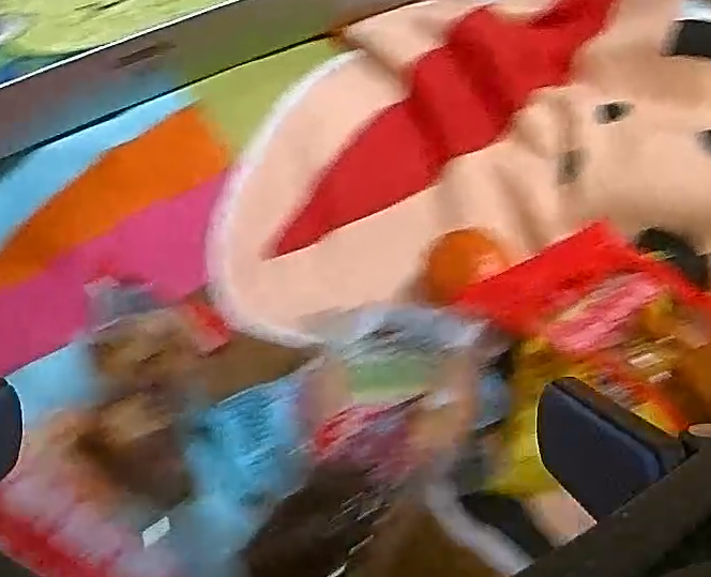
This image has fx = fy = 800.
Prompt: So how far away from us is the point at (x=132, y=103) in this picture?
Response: 33.6 cm or so.

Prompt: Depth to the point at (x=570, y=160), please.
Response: Somewhere near 32.2 cm.

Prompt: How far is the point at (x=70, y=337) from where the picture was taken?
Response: Maybe 26.6 cm.

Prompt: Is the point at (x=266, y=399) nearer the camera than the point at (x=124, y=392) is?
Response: no

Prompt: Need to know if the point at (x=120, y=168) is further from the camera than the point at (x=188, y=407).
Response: yes

